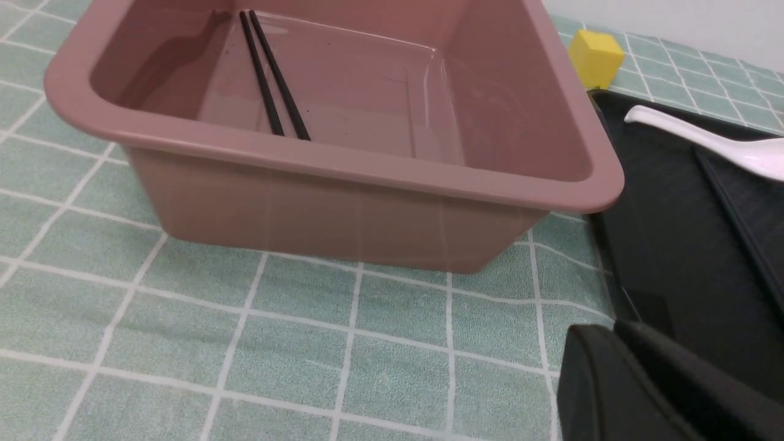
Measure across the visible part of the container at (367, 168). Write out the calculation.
Physical size: about 20.8 cm
Edge pixels: (95, 136), (606, 136)
Apparent size = 606 - 95 = 511 px
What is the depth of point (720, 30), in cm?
60.9
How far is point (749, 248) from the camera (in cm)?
36.6
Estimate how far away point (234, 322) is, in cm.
23.7
